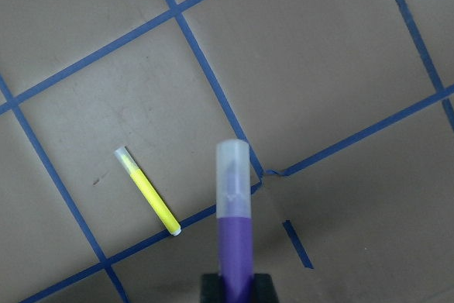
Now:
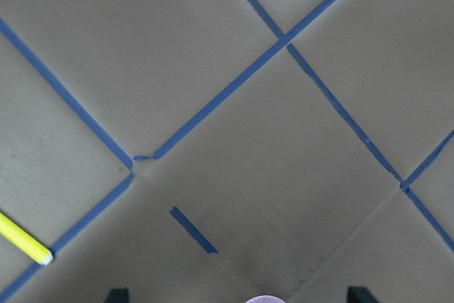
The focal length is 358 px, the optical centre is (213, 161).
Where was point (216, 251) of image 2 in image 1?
[312, 268]
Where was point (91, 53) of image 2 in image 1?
[255, 69]
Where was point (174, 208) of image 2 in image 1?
[287, 221]
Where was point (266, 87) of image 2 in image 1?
[408, 136]
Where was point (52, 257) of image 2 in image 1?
[180, 231]
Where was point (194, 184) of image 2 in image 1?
[311, 205]
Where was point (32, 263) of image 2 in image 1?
[164, 230]
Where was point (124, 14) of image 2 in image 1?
[294, 39]
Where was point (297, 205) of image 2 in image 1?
[400, 252]
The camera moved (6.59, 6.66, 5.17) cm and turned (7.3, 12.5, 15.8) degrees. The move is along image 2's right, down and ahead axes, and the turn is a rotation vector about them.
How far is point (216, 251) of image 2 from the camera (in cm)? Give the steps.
In image 1: (312, 268)
Lens distortion: small
Without the rotation = (312, 268) rotated by (-7.3, -12.5, -15.8) degrees = (266, 293)
Shift in x = 266 - 216 = 50 px
Pixels from centre = 266 - 213 = 53 px
Depth = (focal length * move right - pixels from centre * move ahead) / shift = (358 * 6.59 - 53 * 5.17) / 50 = (2359.22 - 274.01) / 50 = 2085.21 / 50 = 41.7 cm
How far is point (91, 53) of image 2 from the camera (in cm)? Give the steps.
In image 1: (255, 69)
Lens distortion: small
Without the rotation = (255, 69) rotated by (-7.3, -12.5, -15.8) degrees = (157, 119)
Shift in x = 157 - 91 = 66 px
Pixels from centre = 157 - 213 = -56 px
Depth = (focal length * move right - pixels from centre * move ahead) / shift = (358 * 6.59 - (-56) * 5.17) / 66 = (2359.22 - (-289.52)) / 66 = 2648.74 / 66 = 40.1 cm
